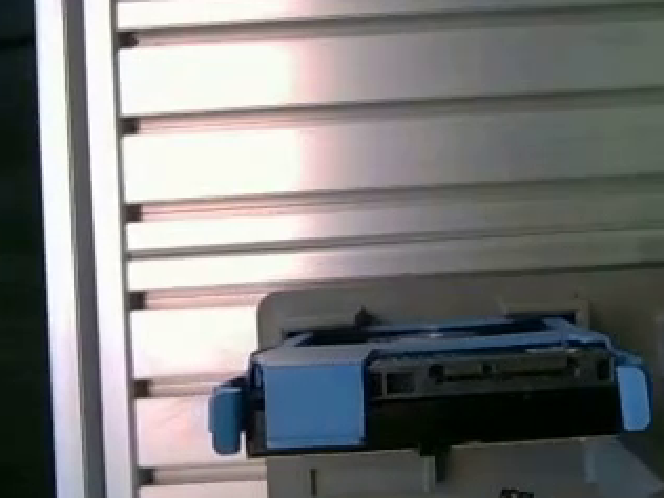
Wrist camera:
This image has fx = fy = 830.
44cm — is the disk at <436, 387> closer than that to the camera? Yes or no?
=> yes
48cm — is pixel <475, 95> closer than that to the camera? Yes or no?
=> yes
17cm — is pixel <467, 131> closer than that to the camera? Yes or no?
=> no
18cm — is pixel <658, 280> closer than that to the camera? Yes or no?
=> no
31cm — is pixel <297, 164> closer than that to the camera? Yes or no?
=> no
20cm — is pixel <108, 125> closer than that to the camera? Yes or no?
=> no
